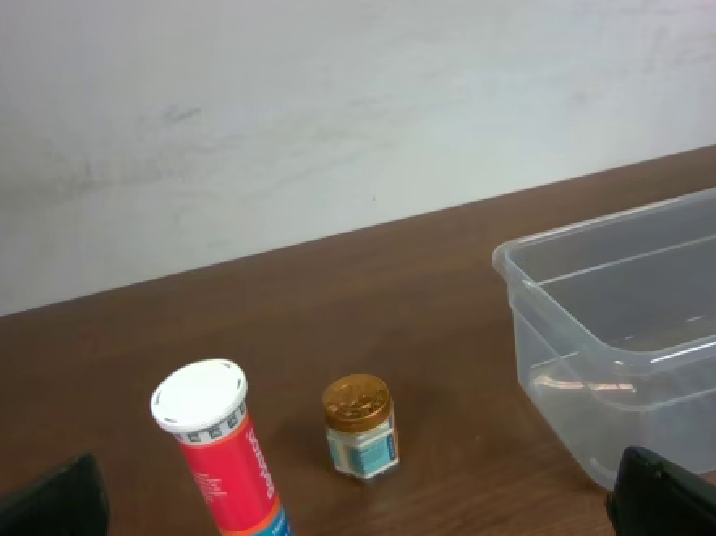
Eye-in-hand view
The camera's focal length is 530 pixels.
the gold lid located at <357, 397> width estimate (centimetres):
4
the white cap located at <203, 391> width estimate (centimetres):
3
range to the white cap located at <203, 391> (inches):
7
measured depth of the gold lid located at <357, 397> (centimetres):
29
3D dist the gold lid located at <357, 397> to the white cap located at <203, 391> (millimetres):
129
